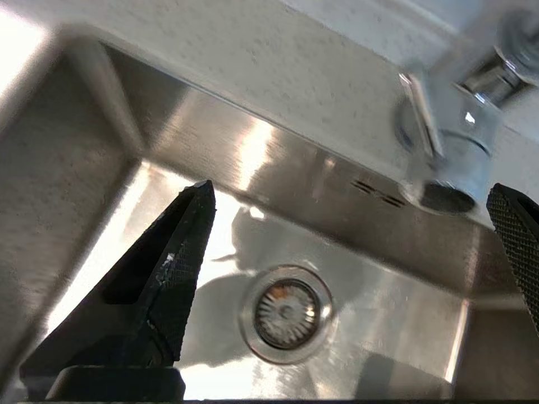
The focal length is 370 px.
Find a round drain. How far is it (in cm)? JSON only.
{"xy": [286, 315], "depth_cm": 45.2}
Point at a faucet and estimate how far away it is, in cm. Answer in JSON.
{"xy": [451, 113], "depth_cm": 21.0}
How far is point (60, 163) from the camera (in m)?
0.298
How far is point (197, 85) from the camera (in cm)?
25.7
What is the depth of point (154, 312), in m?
0.074
